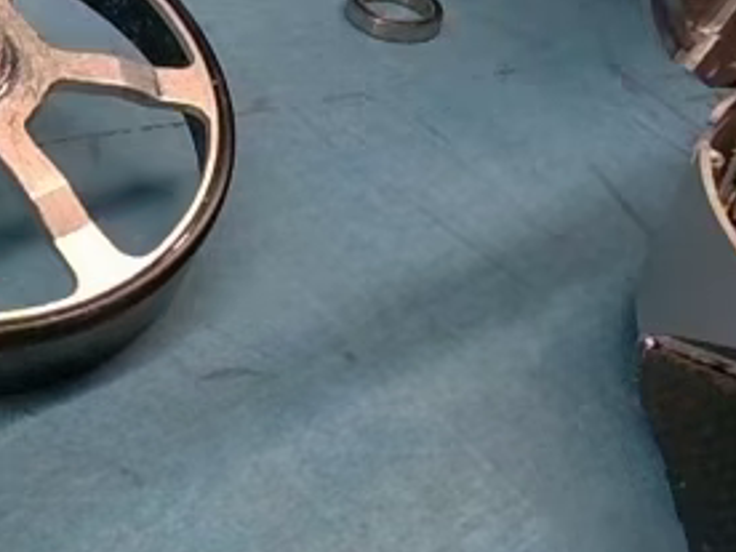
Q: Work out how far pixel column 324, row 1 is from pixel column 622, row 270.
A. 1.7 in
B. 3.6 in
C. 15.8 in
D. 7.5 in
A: B.
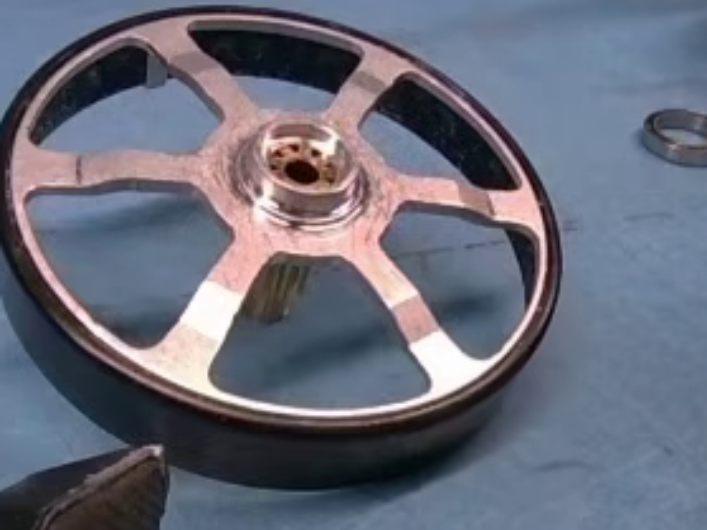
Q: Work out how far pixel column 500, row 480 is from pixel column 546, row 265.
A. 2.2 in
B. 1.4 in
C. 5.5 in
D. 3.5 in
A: B.
